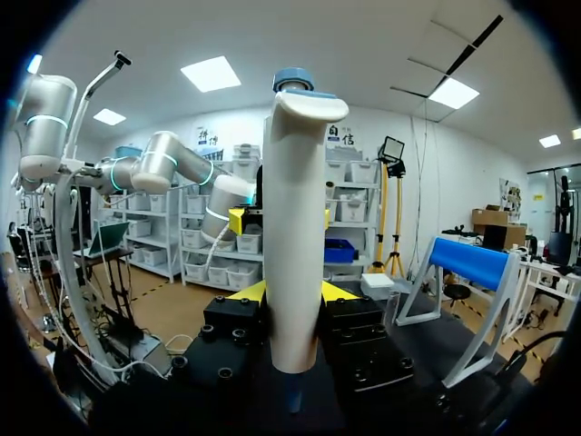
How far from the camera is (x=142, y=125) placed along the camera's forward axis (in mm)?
2640

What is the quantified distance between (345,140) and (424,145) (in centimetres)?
131.4

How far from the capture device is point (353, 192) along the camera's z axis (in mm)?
2139

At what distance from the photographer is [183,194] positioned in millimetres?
2272

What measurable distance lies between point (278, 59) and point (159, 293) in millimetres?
2989

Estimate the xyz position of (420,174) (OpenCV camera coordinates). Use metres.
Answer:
(1.876, -0.561, 2.361)

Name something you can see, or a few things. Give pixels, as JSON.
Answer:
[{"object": "pipette", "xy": [295, 228]}]

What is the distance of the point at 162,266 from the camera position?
2.321 metres

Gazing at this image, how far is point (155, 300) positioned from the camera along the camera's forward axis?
5.183 feet

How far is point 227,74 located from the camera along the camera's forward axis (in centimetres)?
170.3

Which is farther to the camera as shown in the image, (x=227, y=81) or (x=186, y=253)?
(x=186, y=253)

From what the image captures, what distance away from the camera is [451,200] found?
2307 mm

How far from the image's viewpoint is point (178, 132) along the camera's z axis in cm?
268.4

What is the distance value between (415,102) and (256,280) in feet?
10.521

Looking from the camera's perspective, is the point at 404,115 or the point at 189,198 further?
the point at 404,115

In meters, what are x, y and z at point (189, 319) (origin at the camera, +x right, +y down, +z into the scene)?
(-1.002, 1.016, 1.418)

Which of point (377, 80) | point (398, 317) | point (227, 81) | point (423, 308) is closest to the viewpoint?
point (398, 317)

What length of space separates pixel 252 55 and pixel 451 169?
3.256 metres
